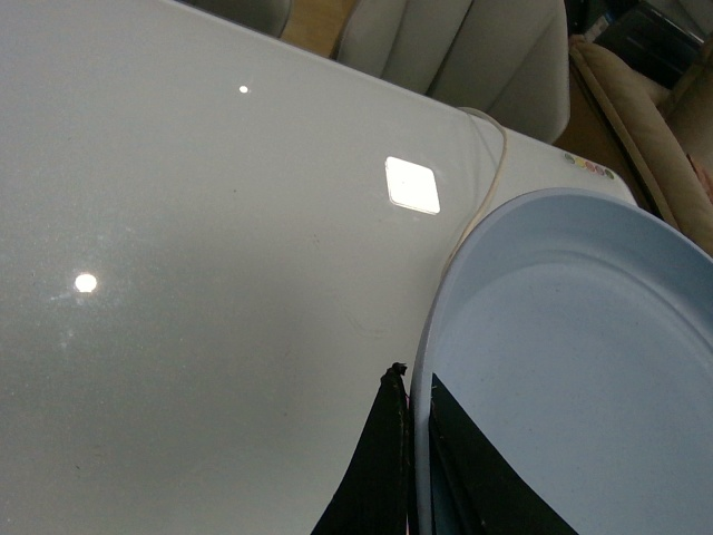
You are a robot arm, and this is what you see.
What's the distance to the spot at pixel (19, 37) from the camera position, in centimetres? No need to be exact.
41 centimetres.
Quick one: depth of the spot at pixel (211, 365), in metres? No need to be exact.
0.33 metres.
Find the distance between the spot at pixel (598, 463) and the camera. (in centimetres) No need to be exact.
13 centimetres.
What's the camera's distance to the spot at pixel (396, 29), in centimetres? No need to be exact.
73 centimetres.
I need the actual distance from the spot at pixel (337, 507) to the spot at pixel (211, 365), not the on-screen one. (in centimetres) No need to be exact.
29 centimetres.
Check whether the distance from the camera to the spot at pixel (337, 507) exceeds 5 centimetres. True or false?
True.
